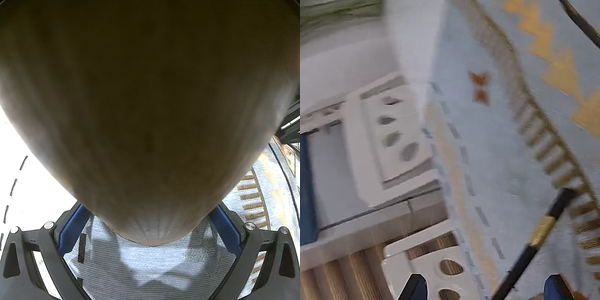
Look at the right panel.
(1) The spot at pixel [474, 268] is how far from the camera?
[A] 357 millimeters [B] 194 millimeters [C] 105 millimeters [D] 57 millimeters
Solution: [A]
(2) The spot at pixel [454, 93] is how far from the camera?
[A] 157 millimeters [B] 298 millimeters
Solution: [B]
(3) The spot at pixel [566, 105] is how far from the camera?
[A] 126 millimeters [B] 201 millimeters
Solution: [A]
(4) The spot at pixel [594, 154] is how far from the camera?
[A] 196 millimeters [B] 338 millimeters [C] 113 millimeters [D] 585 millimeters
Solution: [C]
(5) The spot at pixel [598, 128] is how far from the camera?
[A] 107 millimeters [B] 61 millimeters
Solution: [A]
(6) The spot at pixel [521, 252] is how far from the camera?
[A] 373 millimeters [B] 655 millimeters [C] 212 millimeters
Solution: [C]
